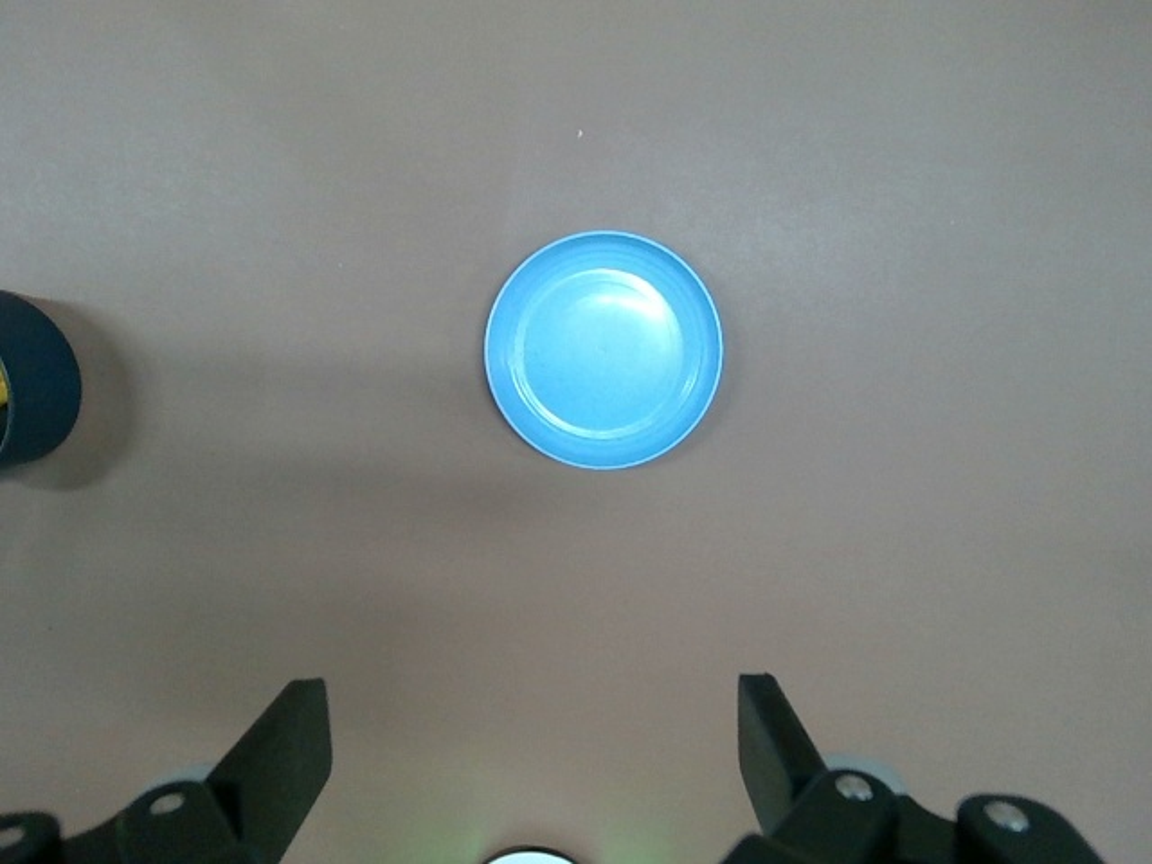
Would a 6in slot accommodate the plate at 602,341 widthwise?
no

